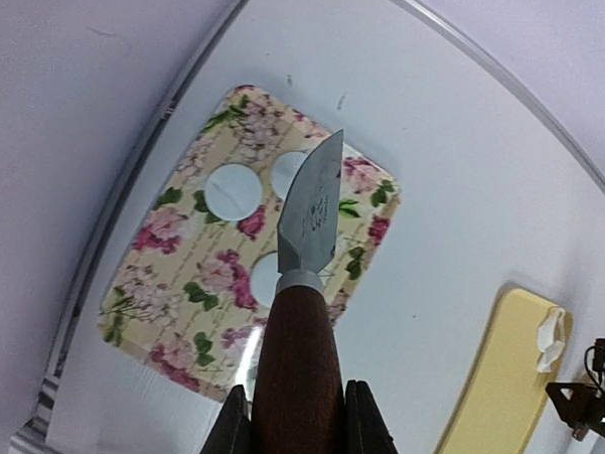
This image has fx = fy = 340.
Q: What's the distance from my viewpoint to the surface at (424, 172)? I need it in mm. Return JSON.
A: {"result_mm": 390}
Q: I'd like the distance from the camera to the surface at (583, 95). I need it in mm. Return JSON.
A: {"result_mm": 396}
Q: Would the surface at (180, 85) be more than 100 mm from the camera in this shot? Return JSON.
A: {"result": true}
Q: Tell me if the surface at (404, 50) is nearer to the camera than 600 mm. Return JSON.
A: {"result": true}
Q: Now determine: the surface at (315, 236) or the surface at (308, 439), which is farther from the camera? Return JSON.
A: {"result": "surface at (315, 236)"}
Q: Give the depth of the surface at (64, 349) relative to the camera. I need it in mm. Return JSON.
A: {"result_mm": 286}
Q: What is the distance between the surface at (583, 95) and the surface at (424, 172), measured point to point? I need it in mm. Return JSON.
A: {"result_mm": 341}
